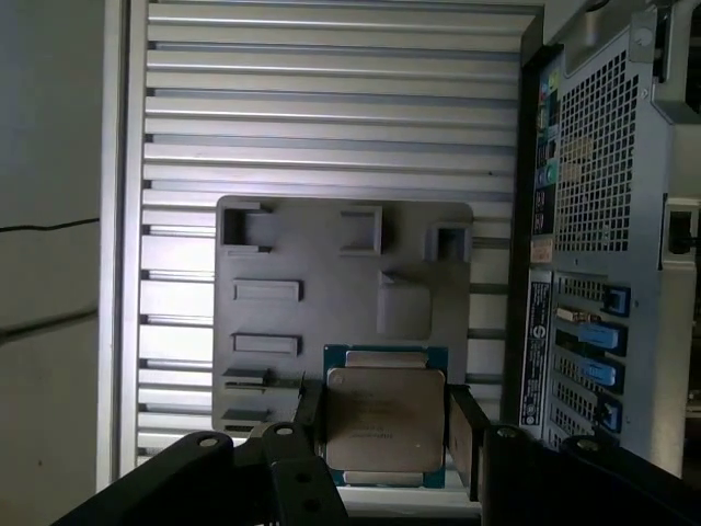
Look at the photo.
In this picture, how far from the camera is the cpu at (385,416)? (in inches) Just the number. 6.1
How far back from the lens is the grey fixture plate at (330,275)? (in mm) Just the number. 368
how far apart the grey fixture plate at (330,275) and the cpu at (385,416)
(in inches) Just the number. 8.6
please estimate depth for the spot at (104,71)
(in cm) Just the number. 37.3
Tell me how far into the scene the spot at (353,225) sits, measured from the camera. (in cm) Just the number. 36.5
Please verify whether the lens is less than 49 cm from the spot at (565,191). Yes
